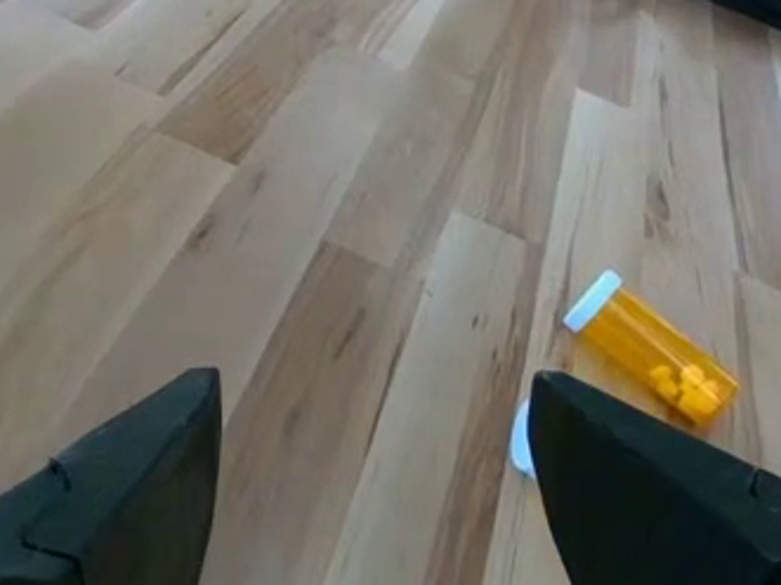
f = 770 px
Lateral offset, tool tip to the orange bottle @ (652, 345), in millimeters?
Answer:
right 112 millimeters
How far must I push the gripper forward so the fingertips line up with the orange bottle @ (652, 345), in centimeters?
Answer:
16.0 centimeters
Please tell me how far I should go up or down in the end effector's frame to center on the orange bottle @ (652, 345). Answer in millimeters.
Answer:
down 65 millimeters
